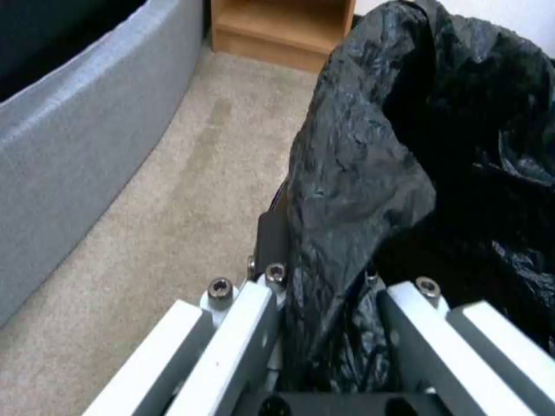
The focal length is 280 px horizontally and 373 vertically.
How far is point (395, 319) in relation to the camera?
8.7 cm

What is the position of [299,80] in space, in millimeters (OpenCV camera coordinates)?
(62, -283, 838)

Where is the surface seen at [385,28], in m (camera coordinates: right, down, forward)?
(0.050, -0.063, 0.133)

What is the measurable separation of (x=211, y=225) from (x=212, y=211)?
0.98 inches

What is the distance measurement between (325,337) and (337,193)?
3.8 centimetres

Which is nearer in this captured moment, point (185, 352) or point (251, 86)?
point (185, 352)

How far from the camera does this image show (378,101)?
12.6 cm

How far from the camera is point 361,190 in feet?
0.328

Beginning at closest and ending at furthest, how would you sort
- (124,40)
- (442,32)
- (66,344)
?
1. (442,32)
2. (66,344)
3. (124,40)

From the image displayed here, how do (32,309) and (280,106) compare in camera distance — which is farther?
(280,106)

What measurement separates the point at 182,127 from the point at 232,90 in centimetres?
17.4

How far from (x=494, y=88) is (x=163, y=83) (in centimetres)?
58.9

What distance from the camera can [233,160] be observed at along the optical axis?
24.26 inches

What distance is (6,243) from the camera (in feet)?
1.165

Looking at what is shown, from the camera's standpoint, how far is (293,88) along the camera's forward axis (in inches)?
31.74

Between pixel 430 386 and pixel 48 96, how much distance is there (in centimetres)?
48.2

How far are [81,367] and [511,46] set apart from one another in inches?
19.35

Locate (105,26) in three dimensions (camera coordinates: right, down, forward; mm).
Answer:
(-291, -228, 472)

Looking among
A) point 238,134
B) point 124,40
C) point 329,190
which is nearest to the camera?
point 329,190

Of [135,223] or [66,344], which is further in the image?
[135,223]

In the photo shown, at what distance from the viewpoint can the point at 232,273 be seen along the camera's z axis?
466 millimetres

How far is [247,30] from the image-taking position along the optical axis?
2.733 feet

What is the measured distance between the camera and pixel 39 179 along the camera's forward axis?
0.374 metres
